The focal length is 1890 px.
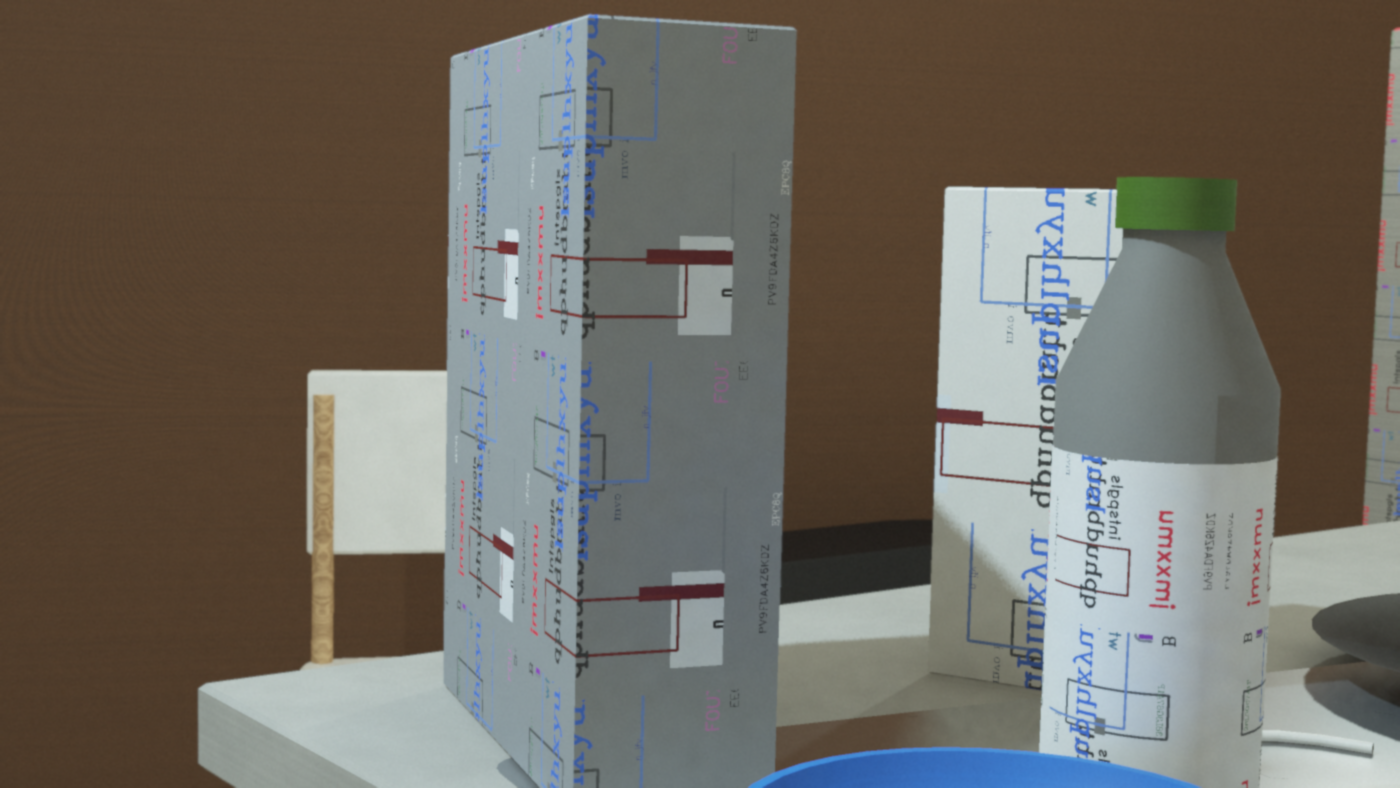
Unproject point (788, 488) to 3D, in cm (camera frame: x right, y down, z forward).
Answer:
(15.9, 17.0, 338.7)

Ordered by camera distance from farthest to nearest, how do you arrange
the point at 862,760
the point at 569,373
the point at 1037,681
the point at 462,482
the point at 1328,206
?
the point at 1328,206, the point at 1037,681, the point at 462,482, the point at 569,373, the point at 862,760

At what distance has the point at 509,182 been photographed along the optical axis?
0.554 metres

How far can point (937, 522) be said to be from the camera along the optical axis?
0.671 m

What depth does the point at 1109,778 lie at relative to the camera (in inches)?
18.19

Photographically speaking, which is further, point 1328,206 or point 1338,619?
point 1328,206

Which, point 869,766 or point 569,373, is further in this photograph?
point 569,373

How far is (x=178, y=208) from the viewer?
3.098 meters

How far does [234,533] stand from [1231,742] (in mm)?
2851

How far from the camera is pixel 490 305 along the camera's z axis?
576 mm

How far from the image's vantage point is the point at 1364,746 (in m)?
0.587

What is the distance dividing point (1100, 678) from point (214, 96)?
2.824 metres

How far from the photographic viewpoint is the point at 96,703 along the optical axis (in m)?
3.146

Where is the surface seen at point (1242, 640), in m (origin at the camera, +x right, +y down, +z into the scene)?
(0.136, 0.062, 0.473)

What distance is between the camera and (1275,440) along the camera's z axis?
0.478 m

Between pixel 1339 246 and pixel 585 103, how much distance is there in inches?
132.17

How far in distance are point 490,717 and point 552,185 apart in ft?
0.568
